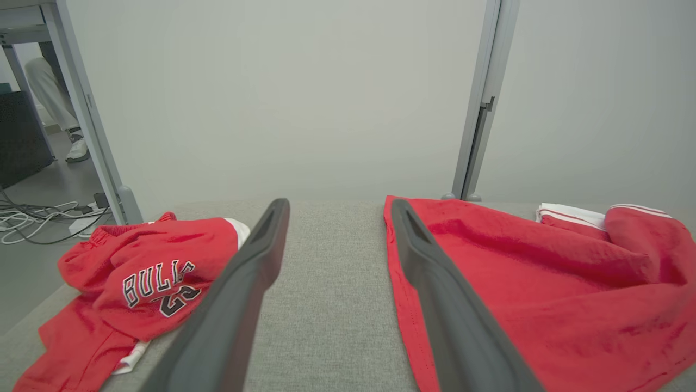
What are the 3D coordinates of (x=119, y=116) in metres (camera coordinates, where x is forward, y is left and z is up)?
(0.688, 0.610, 0.194)

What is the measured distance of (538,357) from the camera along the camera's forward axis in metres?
0.196

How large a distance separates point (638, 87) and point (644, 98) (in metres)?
0.037

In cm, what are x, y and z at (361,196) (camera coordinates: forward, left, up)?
(75.8, -3.8, -2.1)

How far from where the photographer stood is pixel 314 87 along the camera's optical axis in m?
0.639

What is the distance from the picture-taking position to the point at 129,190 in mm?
783

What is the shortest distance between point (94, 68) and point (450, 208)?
2.915ft

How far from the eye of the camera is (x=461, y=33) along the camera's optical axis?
1.895ft

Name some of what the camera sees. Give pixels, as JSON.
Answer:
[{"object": "floor", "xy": [38, 220]}]

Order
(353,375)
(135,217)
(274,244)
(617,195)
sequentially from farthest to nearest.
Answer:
(135,217)
(617,195)
(353,375)
(274,244)

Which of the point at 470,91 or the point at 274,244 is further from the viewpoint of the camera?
the point at 470,91

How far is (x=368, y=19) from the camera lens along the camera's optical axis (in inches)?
22.60

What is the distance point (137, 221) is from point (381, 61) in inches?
34.43

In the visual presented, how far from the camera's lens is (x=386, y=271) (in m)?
0.284

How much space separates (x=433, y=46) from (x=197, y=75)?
56.4cm

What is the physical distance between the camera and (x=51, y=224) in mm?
992

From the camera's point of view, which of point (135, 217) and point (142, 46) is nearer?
point (142, 46)

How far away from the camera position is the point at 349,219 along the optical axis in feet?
1.272
